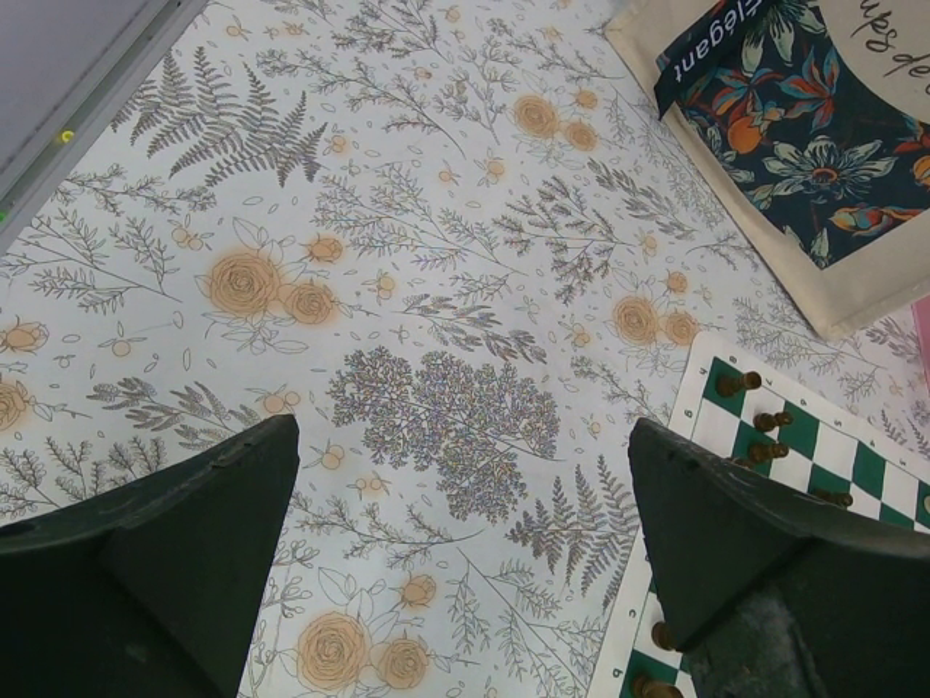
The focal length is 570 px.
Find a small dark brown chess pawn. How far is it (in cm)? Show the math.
Position in the image: (731, 386)
Endpoints: (715, 387), (760, 381)
Size in pixels = sqrt((760 - 715)^2 + (387 - 381)^2) = 45 px
Physical size: about 3.3 cm
Depth = focal length * physical size / size in pixels = 570 * 3.3 / 45 = 41.8 cm
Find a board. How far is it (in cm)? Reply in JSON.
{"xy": [837, 454], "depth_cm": 45.7}
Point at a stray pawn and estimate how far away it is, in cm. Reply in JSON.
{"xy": [763, 422], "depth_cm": 43.3}
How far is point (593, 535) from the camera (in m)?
0.38
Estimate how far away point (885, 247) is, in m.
0.43
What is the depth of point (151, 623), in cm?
8.3
